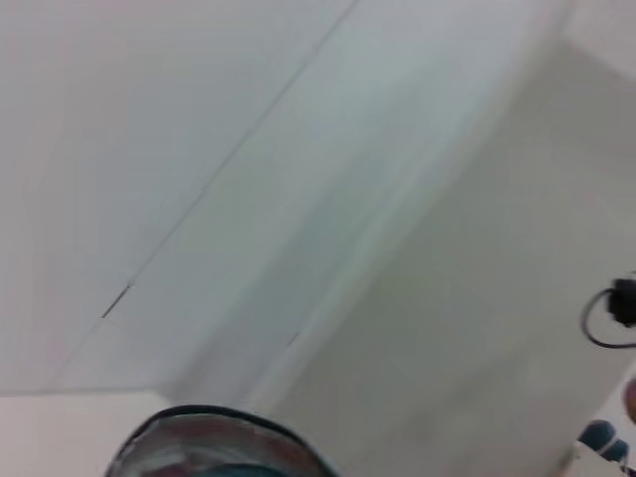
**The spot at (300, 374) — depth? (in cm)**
It's about 145.4 centimeters away.

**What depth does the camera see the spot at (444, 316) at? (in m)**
The camera is 1.454 meters from the spot at (444, 316).

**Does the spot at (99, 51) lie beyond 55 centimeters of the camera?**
No.

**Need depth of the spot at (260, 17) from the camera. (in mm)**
Looks like 515 millimeters.

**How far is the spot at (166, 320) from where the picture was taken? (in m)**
0.755 meters from the camera.

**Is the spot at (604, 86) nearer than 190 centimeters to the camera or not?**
Yes.

